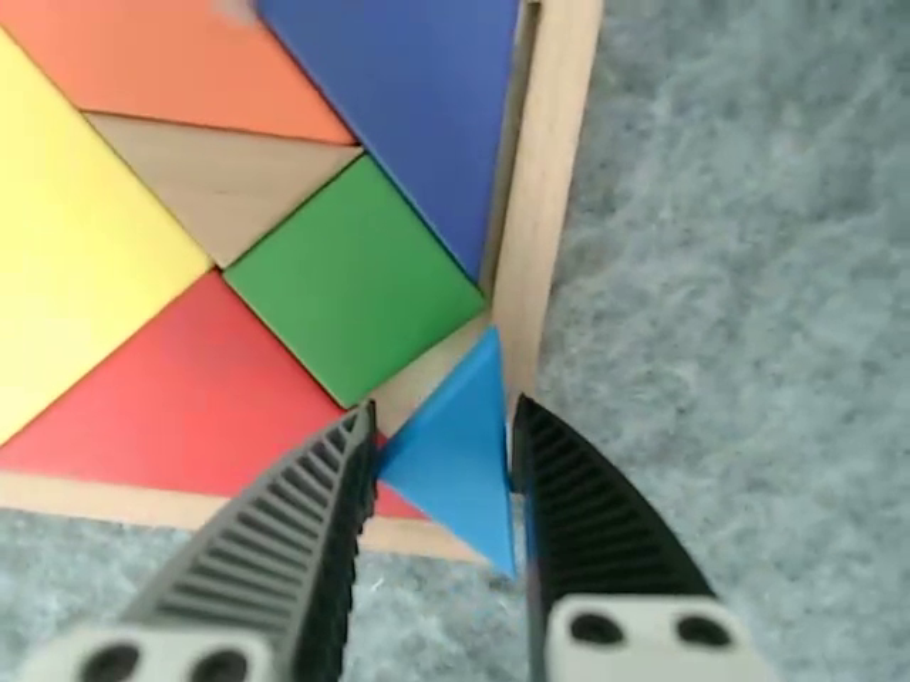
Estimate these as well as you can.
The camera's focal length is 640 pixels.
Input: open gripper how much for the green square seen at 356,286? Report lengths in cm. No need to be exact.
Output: 4 cm
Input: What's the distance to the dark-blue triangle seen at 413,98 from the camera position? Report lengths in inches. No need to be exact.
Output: 4 in
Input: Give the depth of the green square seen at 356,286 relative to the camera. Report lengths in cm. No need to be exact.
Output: 12 cm
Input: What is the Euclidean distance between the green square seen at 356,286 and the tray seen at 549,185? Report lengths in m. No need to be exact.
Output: 0.04 m
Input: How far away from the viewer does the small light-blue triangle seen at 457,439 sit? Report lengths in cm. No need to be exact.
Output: 11 cm
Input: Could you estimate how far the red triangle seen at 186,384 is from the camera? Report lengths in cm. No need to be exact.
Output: 13 cm
